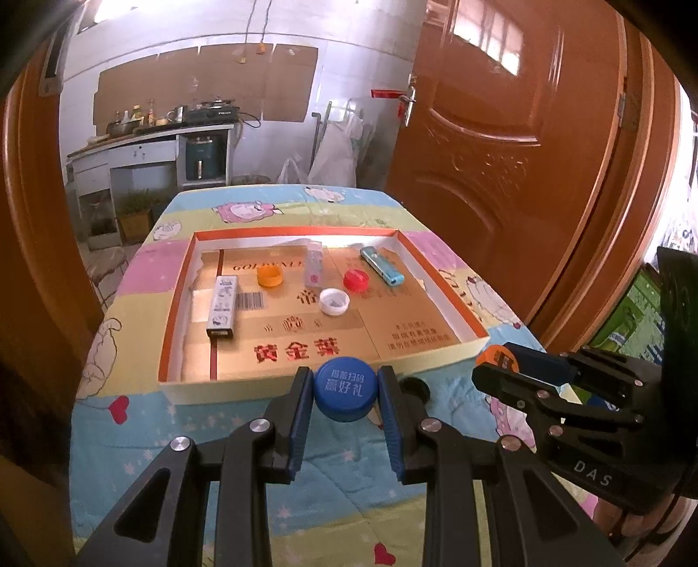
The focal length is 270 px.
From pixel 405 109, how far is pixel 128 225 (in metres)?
1.76

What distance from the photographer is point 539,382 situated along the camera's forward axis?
113 mm

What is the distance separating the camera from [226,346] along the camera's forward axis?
21.9 cm

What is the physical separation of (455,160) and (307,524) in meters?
0.90

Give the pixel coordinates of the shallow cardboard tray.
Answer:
(277, 371)

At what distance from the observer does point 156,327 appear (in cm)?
21.5

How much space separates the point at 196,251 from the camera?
30.6 centimetres

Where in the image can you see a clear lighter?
[314, 264]

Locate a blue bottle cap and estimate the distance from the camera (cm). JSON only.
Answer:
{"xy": [345, 388], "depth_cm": 11.0}

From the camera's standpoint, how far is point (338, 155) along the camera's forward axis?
4.280 feet

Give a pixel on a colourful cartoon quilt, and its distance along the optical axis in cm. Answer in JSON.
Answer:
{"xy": [211, 418], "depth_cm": 16.8}

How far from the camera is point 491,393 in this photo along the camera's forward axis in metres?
0.14

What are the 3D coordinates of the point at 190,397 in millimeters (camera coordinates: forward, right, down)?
(164, -114, 67)

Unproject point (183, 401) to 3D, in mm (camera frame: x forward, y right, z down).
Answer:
(167, -123, 73)

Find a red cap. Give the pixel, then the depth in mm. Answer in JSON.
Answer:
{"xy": [356, 279], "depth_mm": 304}

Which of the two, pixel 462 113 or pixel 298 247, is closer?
pixel 298 247

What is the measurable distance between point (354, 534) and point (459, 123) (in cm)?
94.9

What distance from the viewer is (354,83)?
61.34 inches

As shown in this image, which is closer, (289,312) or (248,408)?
(248,408)

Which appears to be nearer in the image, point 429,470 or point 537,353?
point 429,470

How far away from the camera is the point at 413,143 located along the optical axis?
2.867 ft

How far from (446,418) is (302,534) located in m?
0.15

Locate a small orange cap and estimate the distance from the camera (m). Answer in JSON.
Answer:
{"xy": [269, 276], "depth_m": 0.283}
